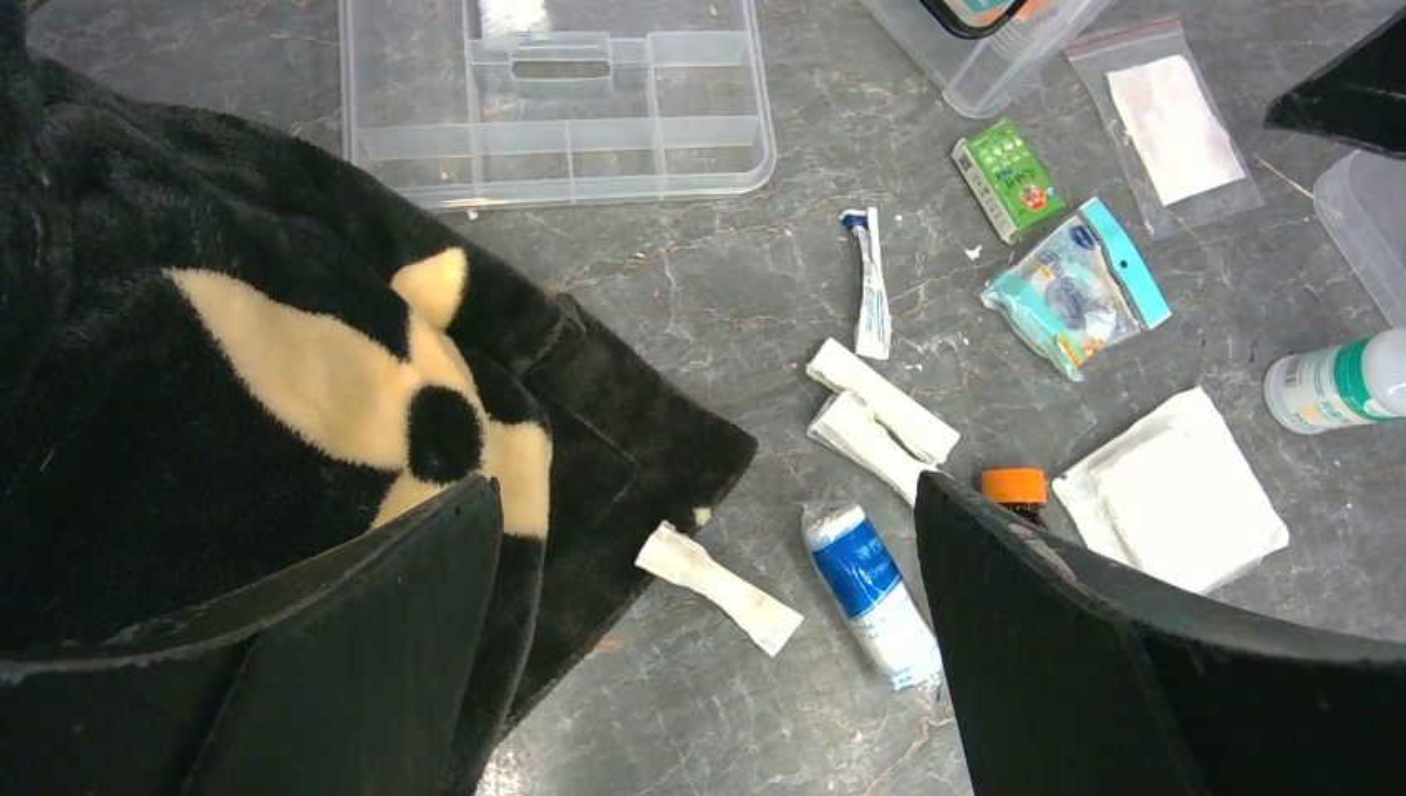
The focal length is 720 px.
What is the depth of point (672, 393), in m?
0.344
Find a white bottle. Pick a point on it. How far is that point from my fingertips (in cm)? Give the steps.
Where the fingertips would meet: at (704, 490), depth ≈ 14.9 cm
White bottle: at (1335, 388), depth ≈ 36.9 cm
Forward = object depth - fingertip depth = 36.9 - 14.9 = 22.0 cm
Right of the fingertips ≈ 32.5 cm
Down from the fingertips ≈ -2.5 cm
Straight-line distance = √(forward² + right² + down²) = √(22.0² + 32.5² + (-2.5)²) = 39.3 cm
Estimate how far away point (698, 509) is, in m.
0.338
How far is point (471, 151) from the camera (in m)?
0.360
